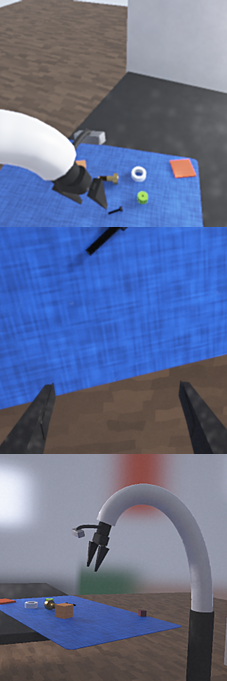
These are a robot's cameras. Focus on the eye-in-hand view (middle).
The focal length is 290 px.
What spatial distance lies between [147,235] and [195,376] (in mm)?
967

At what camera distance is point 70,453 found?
114.8 cm

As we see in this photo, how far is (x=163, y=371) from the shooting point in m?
1.120

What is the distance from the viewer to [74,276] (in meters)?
0.276

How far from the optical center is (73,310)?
288 mm

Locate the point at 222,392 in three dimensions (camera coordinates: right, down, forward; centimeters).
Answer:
(46.7, 22.1, 122.6)

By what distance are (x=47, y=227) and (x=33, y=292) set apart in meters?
0.061

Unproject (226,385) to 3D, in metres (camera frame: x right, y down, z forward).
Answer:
(0.481, 0.193, 1.219)

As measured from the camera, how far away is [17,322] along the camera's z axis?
0.279m

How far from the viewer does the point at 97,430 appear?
3.745 feet

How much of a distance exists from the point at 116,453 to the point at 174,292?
1044 mm

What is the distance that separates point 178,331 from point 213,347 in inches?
2.10

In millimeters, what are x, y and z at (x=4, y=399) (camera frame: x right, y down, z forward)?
(-115, 63, 303)

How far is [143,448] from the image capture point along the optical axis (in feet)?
4.037

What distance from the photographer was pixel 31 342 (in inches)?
11.37

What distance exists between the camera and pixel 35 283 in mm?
270
